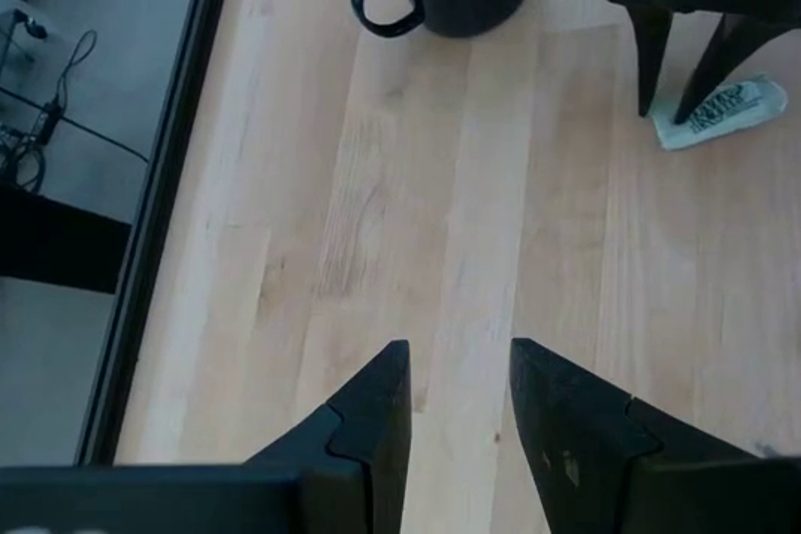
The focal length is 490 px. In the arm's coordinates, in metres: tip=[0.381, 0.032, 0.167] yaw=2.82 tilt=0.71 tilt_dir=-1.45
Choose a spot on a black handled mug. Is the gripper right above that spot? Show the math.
Black handled mug: at (459, 17)
Where the gripper would land: (544, 388)
Offset right in the picture ≈ -0.033 m
Offset up in the picture ≈ 0.242 m
Picture right, in the arm's axes = (cos(yaw), sin(yaw)) = (cos(2.82), sin(2.82)) = (-0.949, 0.316)
Picture up, in the arm's axes = (-sin(yaw), cos(yaw)) = (-0.316, -0.949)
Move = offset right × picture right + offset up × picture up = -0.033 × (-0.949, 0.316) + 0.242 × (-0.316, -0.949) = (-0.045, -0.240) m
Target = tip + move = (0.381, 0.032) + (-0.045, -0.240) = (0.336, -0.208) m
Length of the move = √((-0.045)² + (-0.240)²) = 0.244 m
Lined up (within 0.02 m)? 0.244 ≥ 0.02, so no
